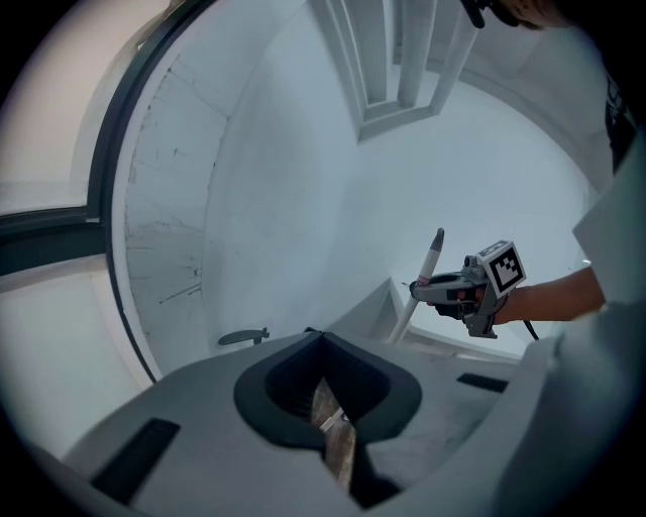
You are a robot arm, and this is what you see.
[request] please estimate depth for the spot at pixel (323, 120)
Give it in mm. No need to be exact. Leave out the unit.
[reply] 435
[request] What's the difference between how far the spot at pixel (351, 211) is and how far the spot at pixel (305, 126) is from the camera? Give it in mm. No need to be exact. Leave out the unit.
[reply] 636
[request] What distance separates the spot at pixel (195, 175) from the camera? Give it in mm. No need to be exact. Leave out the unit.
[reply] 141
[request] Distance of the spot at pixel (373, 224) from the lens? Give it in mm. No need to be exact. Leave out the unit.
[reply] 971
[request] Estimate depth: the spot at pixel (183, 256). Give it in mm. No need to be exact. Leave out the unit.
[reply] 160
[request] How far do you reckon the spot at pixel (183, 256) is from the spot at pixel (351, 211)? Give it in mm. No need to be exact. Leave out the unit.
[reply] 977
[request] From the camera, how far is the spot at pixel (255, 320)? Give it in mm. No need to be exact. Leave out the unit.
[reply] 454
